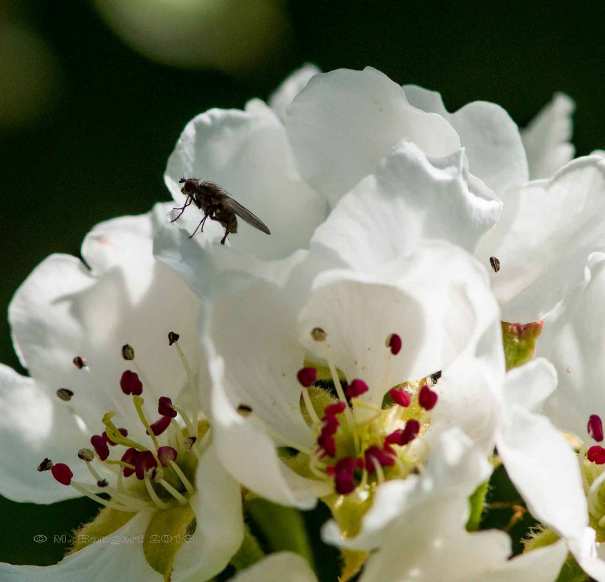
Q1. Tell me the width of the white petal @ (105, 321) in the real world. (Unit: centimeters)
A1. 1.2

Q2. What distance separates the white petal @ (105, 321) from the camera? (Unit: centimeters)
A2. 8.7

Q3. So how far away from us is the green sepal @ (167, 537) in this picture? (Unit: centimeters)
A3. 8.2

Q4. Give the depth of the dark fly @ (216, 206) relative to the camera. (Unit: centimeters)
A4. 8.0

